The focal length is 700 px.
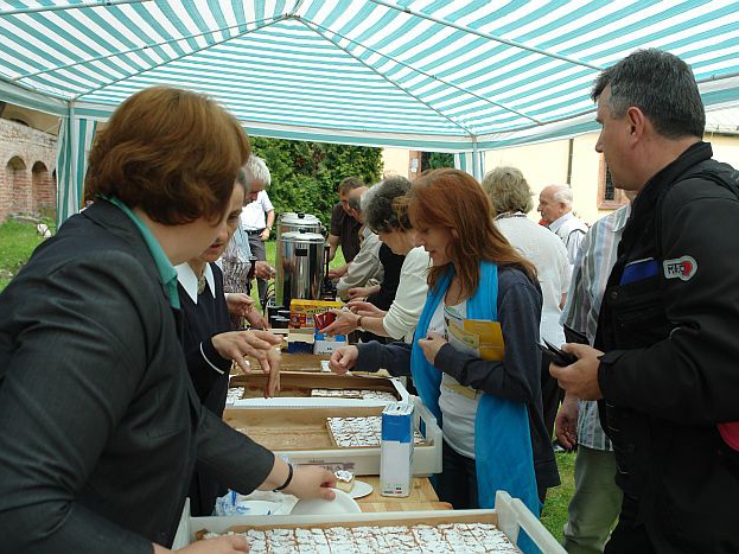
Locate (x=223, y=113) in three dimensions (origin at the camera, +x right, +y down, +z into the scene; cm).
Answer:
(-21, -24, 102)

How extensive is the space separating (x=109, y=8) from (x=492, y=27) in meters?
2.17

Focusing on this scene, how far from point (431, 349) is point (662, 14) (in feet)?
6.83

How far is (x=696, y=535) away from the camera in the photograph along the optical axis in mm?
1431

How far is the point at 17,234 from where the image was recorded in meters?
15.9

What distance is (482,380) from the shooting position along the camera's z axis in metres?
2.15

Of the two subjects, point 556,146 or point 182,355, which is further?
point 556,146

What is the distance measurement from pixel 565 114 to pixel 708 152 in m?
3.72

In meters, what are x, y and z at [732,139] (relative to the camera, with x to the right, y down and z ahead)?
(11.78, -4.46, 22.52)

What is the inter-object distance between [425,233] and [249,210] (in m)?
6.28

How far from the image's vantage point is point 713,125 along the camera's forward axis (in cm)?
2136

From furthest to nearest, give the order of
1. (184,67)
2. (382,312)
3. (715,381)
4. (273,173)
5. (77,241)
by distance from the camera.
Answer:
(273,173) > (184,67) > (382,312) > (715,381) > (77,241)

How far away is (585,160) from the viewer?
2134cm

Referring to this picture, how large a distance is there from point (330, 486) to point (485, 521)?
0.36 meters

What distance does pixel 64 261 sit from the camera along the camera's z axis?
836mm

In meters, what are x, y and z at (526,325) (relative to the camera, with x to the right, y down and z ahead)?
(0.49, 0.15, 2.17)

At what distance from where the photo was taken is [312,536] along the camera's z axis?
57.5 inches

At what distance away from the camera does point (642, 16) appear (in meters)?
3.31

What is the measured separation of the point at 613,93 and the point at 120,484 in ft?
4.47

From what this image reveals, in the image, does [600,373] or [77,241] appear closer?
[77,241]

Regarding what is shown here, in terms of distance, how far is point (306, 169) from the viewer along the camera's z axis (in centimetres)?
1931

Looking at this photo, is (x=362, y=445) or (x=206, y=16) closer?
(x=362, y=445)

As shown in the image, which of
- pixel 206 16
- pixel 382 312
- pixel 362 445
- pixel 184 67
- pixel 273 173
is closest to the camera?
pixel 362 445
